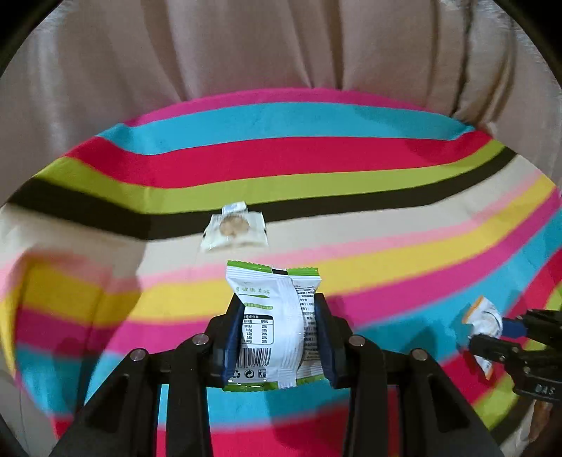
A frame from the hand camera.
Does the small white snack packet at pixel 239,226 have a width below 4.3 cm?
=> No.
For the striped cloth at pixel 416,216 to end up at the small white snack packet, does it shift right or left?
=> left
